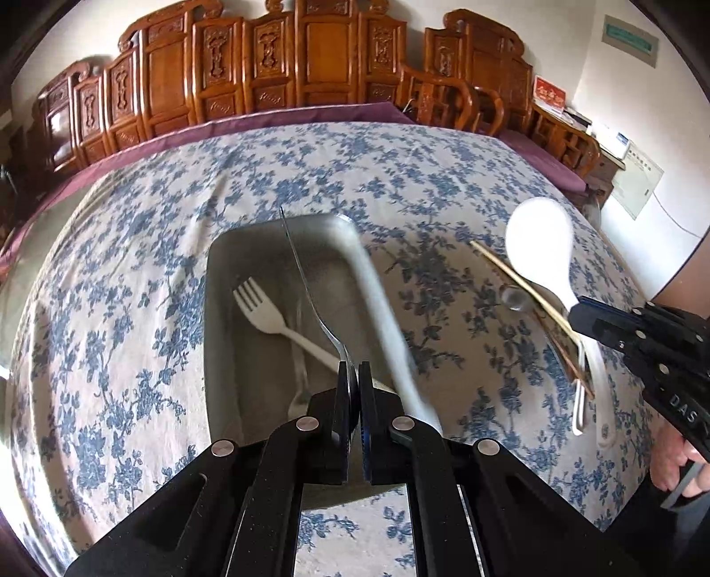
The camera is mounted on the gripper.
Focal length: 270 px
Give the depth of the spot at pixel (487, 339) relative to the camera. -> About 9.0 inches from the camera.
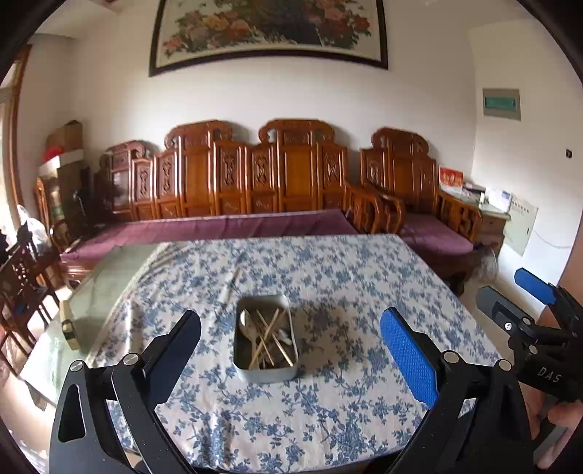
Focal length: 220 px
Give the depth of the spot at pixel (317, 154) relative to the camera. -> About 56.6 inches from the camera.
